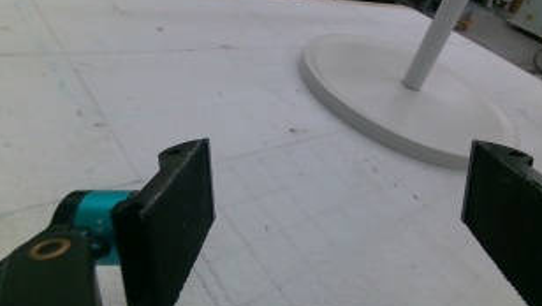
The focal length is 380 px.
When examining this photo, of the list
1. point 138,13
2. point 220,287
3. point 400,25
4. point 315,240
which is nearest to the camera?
point 220,287

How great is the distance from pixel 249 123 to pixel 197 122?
0.107ft

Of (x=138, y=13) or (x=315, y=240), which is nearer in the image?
(x=315, y=240)

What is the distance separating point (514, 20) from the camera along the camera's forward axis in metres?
4.582

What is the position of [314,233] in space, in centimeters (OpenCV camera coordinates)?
(2.2, 4.0, 18.9)

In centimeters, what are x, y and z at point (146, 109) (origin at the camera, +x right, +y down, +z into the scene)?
(-7.3, -2.6, 23.3)

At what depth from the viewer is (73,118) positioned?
21.0cm

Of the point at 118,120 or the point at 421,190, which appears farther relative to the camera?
the point at 421,190

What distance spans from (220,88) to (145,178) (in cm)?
10.5

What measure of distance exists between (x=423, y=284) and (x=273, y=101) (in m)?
0.159

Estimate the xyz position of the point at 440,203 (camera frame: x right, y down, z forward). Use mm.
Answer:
(108, 32, 235)

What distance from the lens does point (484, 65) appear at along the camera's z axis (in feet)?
1.690

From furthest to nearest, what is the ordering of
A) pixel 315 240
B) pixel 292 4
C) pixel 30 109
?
pixel 292 4, pixel 30 109, pixel 315 240

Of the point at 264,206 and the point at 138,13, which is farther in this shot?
the point at 138,13

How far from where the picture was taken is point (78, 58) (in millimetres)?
257

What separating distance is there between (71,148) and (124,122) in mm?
34

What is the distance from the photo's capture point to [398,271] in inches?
7.19

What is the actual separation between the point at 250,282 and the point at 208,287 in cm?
1.7

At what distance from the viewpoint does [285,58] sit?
1.135 ft

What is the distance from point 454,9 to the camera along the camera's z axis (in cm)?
29.6

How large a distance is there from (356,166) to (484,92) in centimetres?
27.9

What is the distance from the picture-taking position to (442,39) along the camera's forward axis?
311 millimetres

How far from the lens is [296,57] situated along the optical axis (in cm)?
35.5
